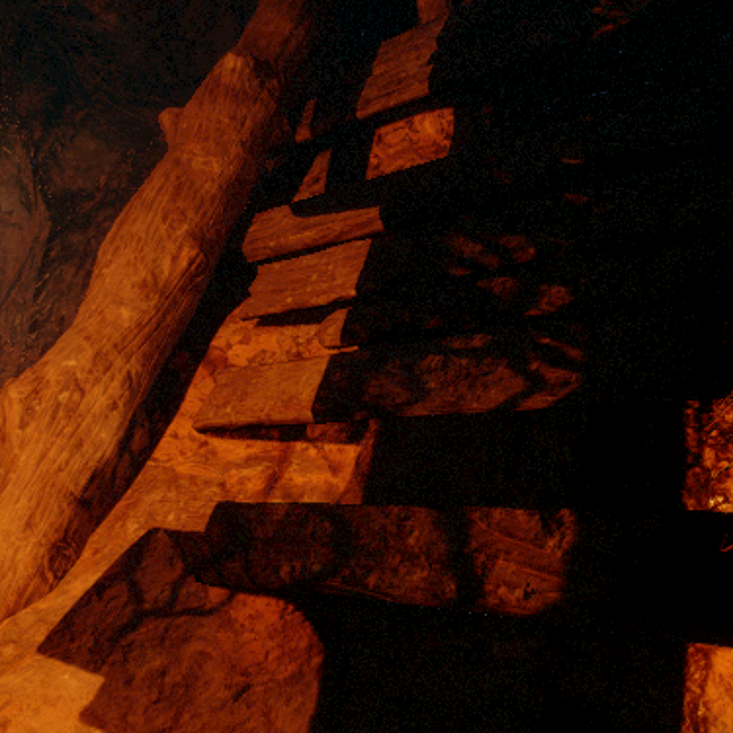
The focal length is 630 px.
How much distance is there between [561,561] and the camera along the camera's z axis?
122cm

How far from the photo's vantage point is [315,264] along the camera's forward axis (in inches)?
94.8

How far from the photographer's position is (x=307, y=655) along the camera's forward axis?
5.48 feet

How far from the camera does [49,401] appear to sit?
2130 mm

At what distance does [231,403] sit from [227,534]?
1.72 ft

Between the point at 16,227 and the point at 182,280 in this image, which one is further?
the point at 16,227

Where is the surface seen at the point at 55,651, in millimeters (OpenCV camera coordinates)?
(-819, 770, 1674)

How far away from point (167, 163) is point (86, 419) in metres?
1.10

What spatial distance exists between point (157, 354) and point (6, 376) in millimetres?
2488

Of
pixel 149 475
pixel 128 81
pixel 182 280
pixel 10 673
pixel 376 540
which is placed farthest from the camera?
pixel 128 81

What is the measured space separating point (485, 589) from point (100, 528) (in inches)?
53.3

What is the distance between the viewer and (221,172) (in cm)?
274

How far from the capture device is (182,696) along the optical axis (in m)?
1.58

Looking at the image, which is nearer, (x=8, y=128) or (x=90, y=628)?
(x=90, y=628)

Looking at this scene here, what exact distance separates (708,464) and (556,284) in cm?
66

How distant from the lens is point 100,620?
5.69 feet

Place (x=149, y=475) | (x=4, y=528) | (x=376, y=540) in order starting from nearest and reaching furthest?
(x=376, y=540), (x=4, y=528), (x=149, y=475)

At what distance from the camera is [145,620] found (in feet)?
5.65

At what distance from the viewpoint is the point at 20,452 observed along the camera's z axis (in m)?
2.06

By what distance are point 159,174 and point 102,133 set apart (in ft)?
8.44

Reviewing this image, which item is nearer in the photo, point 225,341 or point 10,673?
point 10,673

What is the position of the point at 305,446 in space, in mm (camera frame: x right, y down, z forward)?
(-196, 286, 2140)

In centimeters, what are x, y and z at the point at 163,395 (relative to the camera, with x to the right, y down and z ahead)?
(-76, 14, 252)
